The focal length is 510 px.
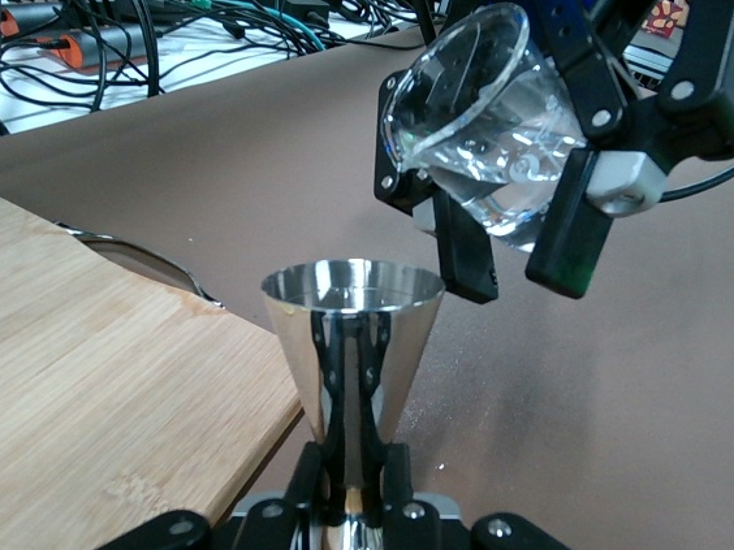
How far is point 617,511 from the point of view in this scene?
0.751ft

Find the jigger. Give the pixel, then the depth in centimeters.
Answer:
(352, 342), 10.7 centimeters

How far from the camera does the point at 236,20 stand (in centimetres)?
68.6

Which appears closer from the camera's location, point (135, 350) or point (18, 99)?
point (135, 350)

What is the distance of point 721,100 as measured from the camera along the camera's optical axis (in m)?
0.14

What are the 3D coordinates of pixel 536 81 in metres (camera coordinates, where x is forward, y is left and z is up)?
(0.163, -0.055, 0.063)

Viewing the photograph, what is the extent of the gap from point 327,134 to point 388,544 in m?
0.44

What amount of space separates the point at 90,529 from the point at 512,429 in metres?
0.19

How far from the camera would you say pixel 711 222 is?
0.53m

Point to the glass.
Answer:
(492,129)

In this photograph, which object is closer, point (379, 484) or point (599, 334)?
point (379, 484)

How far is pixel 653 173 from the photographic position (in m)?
0.16

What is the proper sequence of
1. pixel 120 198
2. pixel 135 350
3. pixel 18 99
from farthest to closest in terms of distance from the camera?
1. pixel 18 99
2. pixel 120 198
3. pixel 135 350

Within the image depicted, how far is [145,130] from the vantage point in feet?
1.38

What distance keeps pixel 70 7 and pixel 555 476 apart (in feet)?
1.90

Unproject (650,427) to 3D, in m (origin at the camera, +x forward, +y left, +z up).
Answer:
(0.275, -0.159, -0.086)

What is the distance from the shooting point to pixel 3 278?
24.3cm

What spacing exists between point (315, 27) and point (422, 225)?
0.65 metres

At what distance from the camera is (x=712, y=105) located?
0.464 ft
